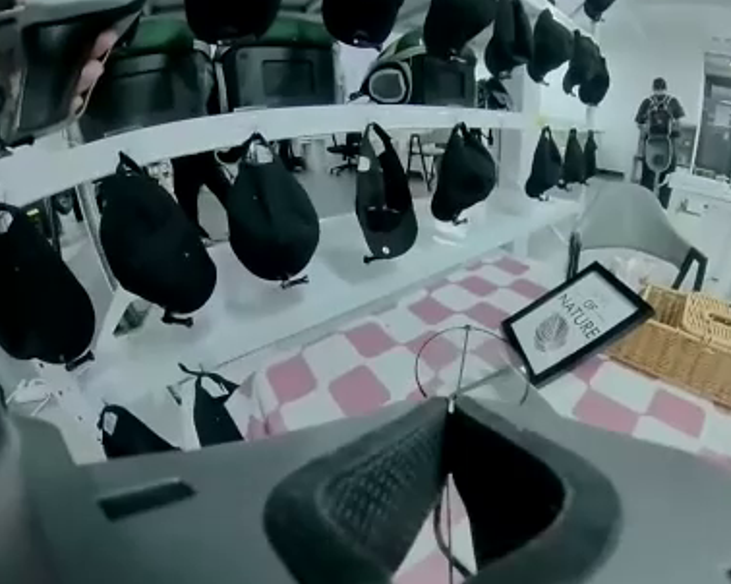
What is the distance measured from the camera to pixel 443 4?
41.0cm

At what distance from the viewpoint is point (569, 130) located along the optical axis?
860 millimetres

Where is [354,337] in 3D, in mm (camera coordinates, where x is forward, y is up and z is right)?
(531, -81, -20)

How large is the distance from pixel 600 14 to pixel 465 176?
1.199 metres

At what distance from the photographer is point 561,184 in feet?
3.170

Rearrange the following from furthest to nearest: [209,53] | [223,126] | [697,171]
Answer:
[697,171]
[209,53]
[223,126]

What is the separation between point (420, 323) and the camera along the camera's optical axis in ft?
1.760

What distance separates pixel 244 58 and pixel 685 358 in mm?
965

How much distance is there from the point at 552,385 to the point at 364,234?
0.435 m

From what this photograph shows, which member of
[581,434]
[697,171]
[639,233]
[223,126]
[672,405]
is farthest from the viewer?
[697,171]

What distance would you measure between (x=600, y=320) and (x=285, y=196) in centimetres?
49.8

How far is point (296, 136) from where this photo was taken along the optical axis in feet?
1.527

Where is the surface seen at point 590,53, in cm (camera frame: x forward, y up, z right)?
(64.2, 89.6, 78.0)

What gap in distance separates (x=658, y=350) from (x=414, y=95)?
2.672 ft

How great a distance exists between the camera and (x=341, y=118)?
0.487 m

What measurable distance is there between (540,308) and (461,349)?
15.4 cm

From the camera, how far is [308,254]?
501 millimetres

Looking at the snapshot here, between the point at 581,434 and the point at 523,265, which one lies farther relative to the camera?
the point at 523,265

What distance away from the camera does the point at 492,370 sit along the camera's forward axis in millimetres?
408

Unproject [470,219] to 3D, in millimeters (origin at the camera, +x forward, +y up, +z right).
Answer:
(1021, 274, 390)

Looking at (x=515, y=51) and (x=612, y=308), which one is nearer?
(x=612, y=308)

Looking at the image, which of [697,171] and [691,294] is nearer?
[691,294]

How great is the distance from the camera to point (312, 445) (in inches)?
3.12
